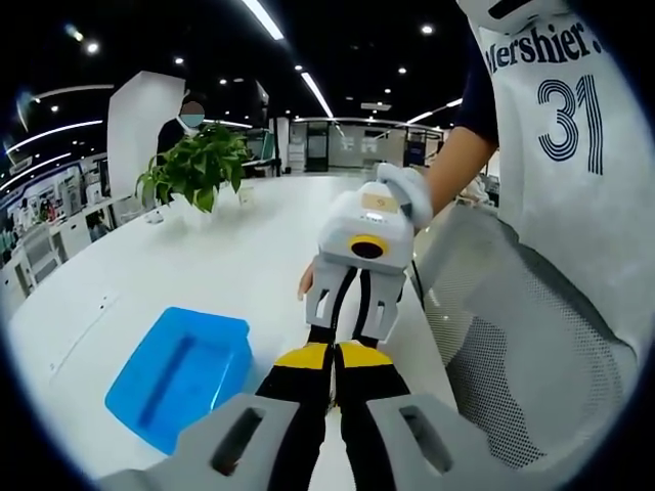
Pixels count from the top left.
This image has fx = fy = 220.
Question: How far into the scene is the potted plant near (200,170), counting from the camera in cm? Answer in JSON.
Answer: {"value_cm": 46.5}

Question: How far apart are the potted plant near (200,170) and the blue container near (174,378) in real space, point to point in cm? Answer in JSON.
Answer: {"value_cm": 48.9}

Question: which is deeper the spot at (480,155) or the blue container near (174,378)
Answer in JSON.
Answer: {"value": "spot at (480,155)"}

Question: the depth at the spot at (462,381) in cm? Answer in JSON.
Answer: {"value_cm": 20.5}

